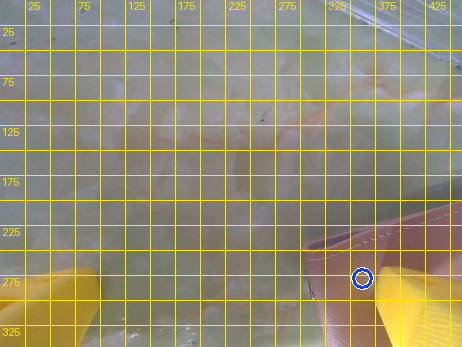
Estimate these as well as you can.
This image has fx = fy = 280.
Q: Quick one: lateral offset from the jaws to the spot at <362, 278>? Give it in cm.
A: Right 4.2 cm.
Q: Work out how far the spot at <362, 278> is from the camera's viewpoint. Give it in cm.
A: Around 9.3 cm.
